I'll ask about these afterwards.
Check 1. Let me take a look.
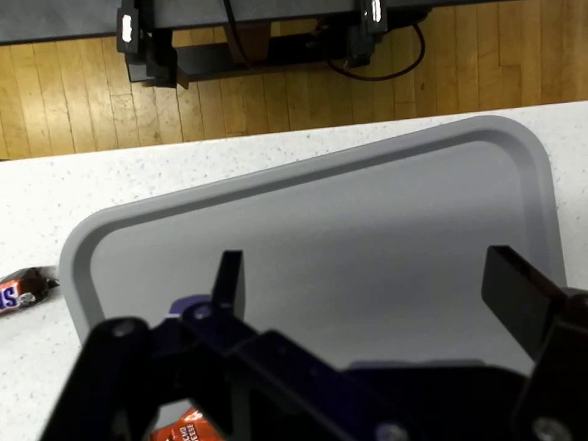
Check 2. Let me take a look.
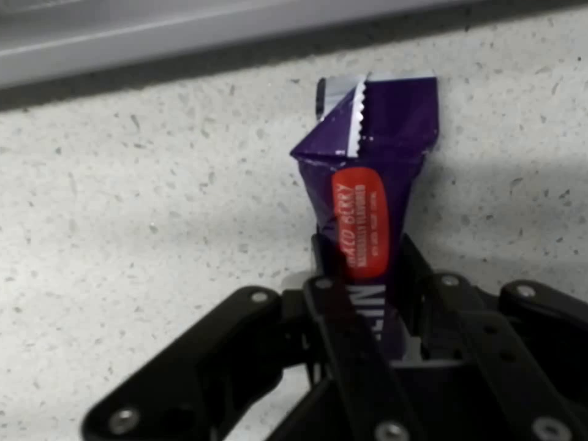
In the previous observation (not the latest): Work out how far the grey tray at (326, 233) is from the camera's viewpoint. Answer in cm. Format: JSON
{"result_cm": 38.5}
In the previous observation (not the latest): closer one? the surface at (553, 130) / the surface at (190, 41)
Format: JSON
{"result": "surface at (553, 130)"}
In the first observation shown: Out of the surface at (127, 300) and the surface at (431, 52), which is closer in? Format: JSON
{"result": "surface at (127, 300)"}
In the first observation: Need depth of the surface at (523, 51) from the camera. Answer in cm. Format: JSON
{"result_cm": 123.6}
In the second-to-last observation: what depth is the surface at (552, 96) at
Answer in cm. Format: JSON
{"result_cm": 127.6}
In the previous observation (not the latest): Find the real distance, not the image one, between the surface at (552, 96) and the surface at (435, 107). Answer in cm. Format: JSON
{"result_cm": 33.4}
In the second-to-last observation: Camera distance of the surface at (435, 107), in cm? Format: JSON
{"result_cm": 126.0}
